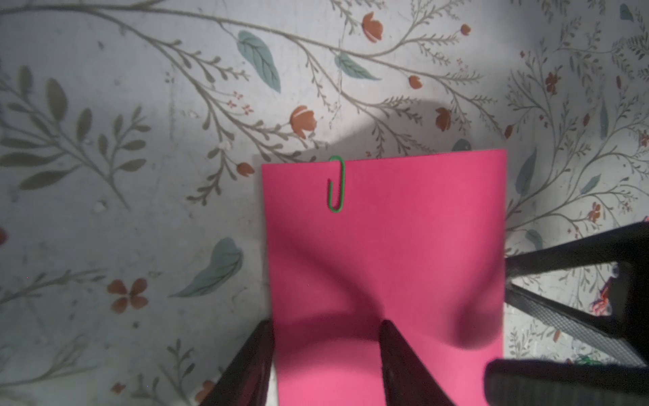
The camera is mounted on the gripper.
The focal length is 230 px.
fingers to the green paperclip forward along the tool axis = 0.037 m
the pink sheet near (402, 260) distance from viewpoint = 0.104 m
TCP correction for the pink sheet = right 0.036 m / up 0.019 m
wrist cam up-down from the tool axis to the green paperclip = up 0.058 m
